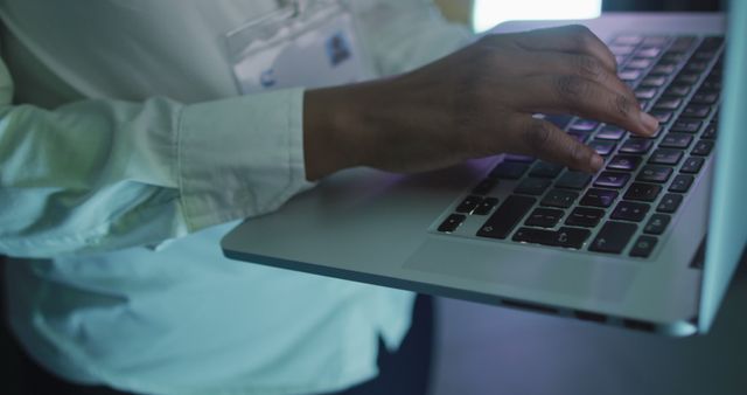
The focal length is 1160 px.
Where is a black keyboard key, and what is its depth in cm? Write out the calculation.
Position in the image: (553, 236)
Opposite edges: (514, 235), (587, 237)
Apparent size = √((587 - 514)² + (237 - 235)²) = 73 px
Physical size ≈ 3.8 cm
Depth = focal length × physical size / apparent size = 1160 × 3.8 / 73 = 60.4 cm
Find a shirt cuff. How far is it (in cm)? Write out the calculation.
Position in the image: (239, 157)
Opposite edges: (182, 209), (302, 98)
Apparent size = √((302 - 182)² + (209 - 98)²) = 163 px
Physical size ≈ 9.3 cm
Depth = focal length × physical size / apparent size = 1160 × 9.3 / 163 = 66.2 cm
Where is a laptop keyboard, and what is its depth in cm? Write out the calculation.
Position in the image: (625, 171)
Opposite edges: (463, 236), (720, 77)
Apparent size = √((720 - 463)² + (236 - 77)²) = 302 px
Physical size ≈ 16.7 cm
Depth = focal length × physical size / apparent size = 1160 × 16.7 / 302 = 64.1 cm
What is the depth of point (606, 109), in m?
0.629
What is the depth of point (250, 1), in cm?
73.7
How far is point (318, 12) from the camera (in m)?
0.778
